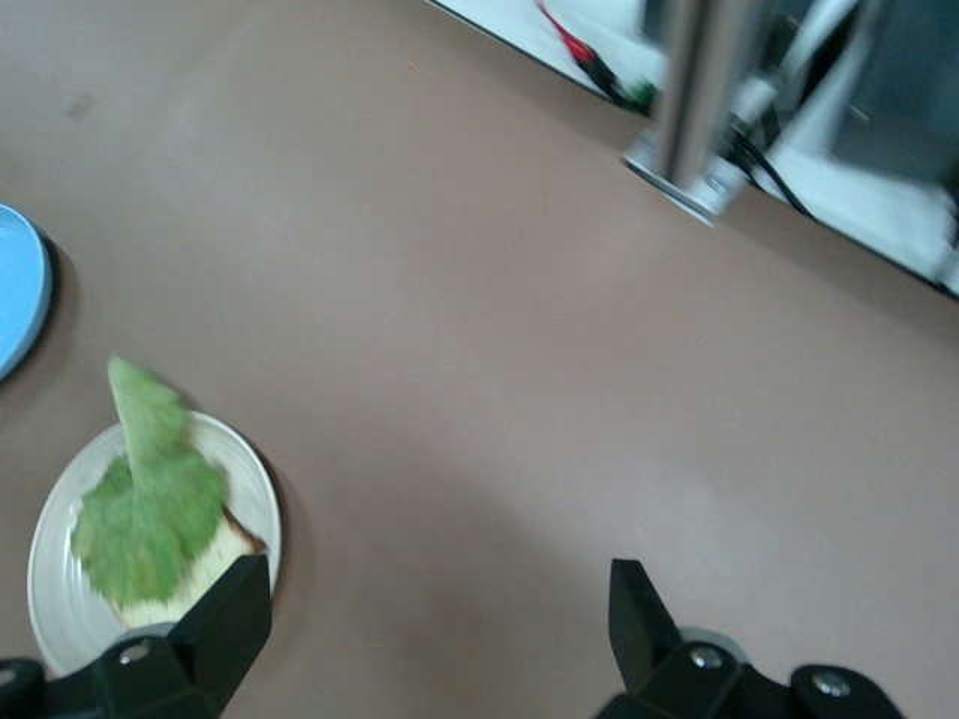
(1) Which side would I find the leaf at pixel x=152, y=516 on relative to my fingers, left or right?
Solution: Left
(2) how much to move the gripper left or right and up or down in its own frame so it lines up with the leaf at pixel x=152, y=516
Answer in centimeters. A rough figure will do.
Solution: Left by 22 cm and down by 8 cm
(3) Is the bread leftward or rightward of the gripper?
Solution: Left
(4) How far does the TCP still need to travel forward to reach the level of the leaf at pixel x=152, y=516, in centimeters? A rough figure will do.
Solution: 24 cm
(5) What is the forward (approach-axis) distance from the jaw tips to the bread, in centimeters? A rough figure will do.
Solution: 23 cm
